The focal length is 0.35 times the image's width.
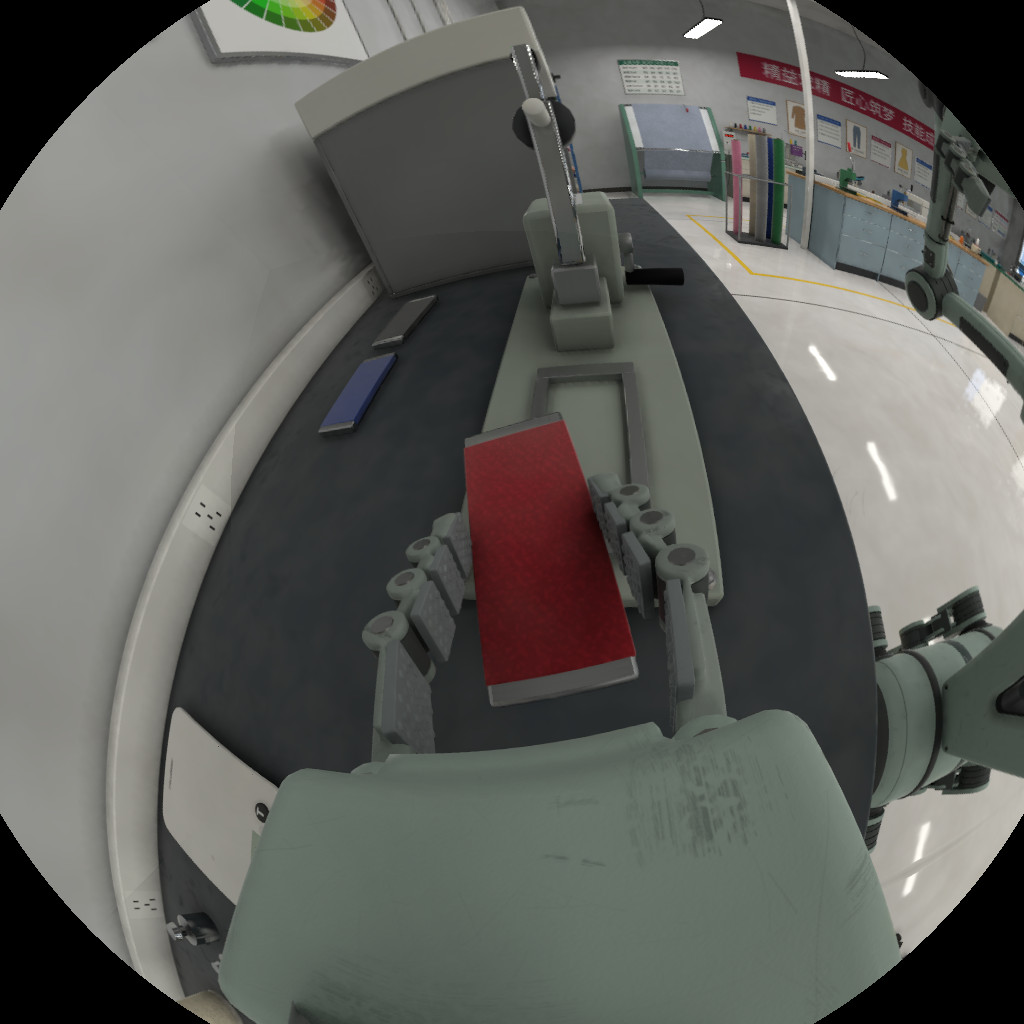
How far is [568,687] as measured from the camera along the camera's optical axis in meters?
0.124

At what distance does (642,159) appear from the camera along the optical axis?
3.746 metres

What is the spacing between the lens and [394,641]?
9.1cm

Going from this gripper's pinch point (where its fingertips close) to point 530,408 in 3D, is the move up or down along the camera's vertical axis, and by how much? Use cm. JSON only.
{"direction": "up", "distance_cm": 9.9}

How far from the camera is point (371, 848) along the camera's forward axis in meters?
0.028

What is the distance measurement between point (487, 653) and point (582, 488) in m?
0.088

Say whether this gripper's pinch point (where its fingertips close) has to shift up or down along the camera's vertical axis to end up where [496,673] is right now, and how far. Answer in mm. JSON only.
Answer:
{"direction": "down", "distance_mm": 56}

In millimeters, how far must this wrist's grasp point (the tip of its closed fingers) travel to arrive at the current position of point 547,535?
15

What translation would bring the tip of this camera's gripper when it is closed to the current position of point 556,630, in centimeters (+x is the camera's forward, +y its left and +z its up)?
(-1.2, -1.0, -3.8)

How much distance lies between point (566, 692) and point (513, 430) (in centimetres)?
14.2

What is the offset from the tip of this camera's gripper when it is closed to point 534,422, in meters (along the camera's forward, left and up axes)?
(0.053, -0.006, 0.061)

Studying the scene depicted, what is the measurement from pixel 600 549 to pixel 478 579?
56mm

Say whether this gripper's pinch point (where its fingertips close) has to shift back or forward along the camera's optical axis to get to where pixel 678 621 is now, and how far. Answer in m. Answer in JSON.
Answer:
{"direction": "back", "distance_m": 0.080}

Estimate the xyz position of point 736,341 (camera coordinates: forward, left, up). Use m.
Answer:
(0.322, -0.257, 0.195)

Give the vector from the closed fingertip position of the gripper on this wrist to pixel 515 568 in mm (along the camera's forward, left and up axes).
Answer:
(8, 6, -16)

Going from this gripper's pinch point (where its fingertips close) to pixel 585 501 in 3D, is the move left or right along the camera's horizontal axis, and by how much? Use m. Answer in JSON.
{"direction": "right", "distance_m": 0.027}

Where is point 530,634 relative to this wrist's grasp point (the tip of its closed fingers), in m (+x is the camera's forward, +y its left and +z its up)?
(-0.010, 0.000, -0.040)

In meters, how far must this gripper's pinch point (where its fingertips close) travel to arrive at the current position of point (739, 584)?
0.155

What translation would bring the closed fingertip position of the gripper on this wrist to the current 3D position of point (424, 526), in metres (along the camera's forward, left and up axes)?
(0.140, 0.080, -0.003)

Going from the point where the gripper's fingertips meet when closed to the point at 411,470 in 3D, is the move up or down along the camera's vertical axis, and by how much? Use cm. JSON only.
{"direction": "up", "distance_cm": 4.8}
